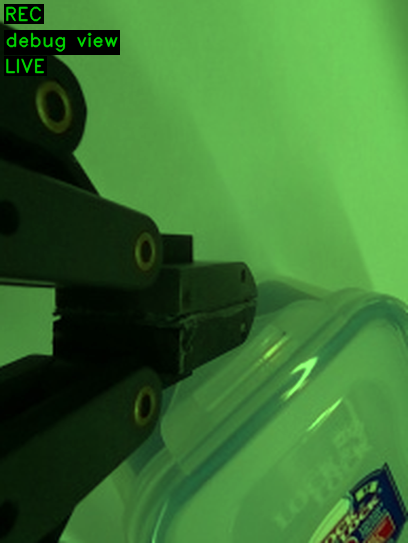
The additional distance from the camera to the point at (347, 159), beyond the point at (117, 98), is 45 mm.
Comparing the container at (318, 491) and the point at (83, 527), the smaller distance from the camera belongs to the container at (318, 491).
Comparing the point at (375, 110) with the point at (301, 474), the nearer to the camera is the point at (301, 474).
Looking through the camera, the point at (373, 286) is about 191 mm away.
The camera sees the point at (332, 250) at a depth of 174 mm.
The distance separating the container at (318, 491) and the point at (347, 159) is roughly 113 mm.
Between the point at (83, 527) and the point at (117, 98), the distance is 131 mm.
